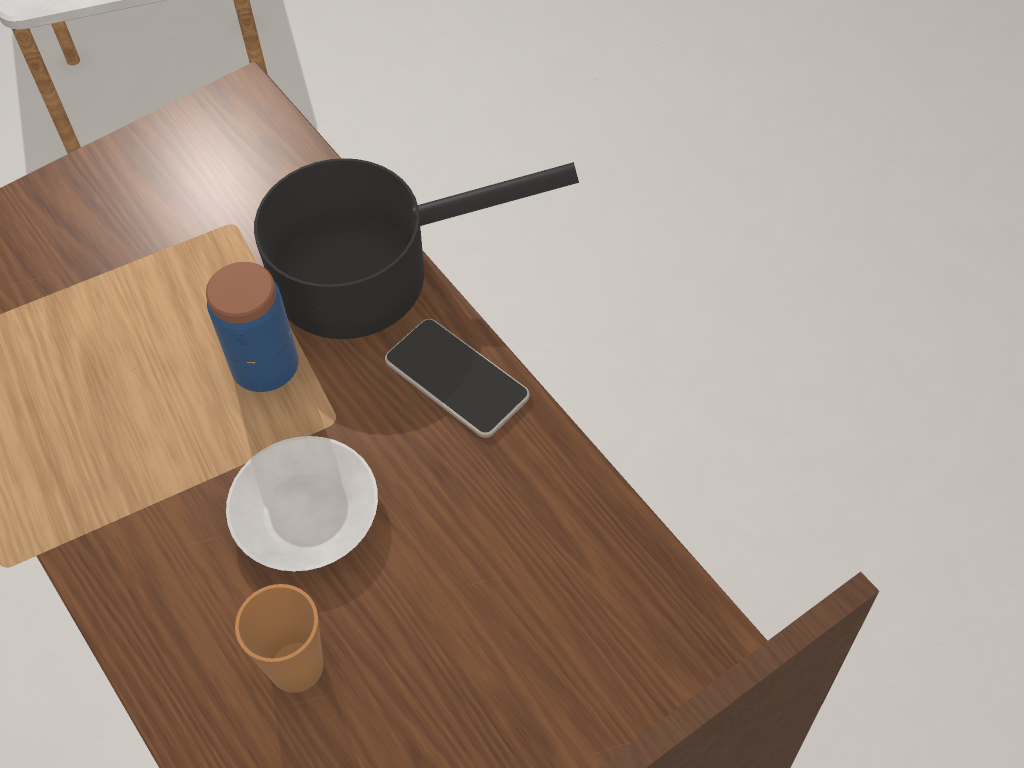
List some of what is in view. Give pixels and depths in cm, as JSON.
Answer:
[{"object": "phone", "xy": [457, 377], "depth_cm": 136.1}, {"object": "cup", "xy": [281, 634], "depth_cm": 119.7}]

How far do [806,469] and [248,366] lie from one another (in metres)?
1.234

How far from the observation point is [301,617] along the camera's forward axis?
117.3cm

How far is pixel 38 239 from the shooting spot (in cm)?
148.5

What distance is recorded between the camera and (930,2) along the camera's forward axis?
9.474ft

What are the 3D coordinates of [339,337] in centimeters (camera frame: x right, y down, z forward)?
(-18.1, -4.9, 139.8)

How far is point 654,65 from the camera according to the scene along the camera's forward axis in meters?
2.807

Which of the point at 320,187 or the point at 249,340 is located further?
the point at 320,187

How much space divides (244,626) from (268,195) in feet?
1.561

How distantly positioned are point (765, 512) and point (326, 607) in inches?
45.74

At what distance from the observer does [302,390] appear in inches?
53.83

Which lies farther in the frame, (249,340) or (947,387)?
(947,387)

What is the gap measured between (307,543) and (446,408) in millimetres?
196

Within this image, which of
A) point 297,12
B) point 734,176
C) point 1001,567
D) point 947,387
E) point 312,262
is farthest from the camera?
point 297,12

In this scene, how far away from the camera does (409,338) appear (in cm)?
138.9

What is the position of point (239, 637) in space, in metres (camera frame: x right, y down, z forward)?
(-0.228, 0.212, 1.113)

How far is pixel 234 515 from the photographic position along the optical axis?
1269mm

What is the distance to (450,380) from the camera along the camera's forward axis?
1.360m
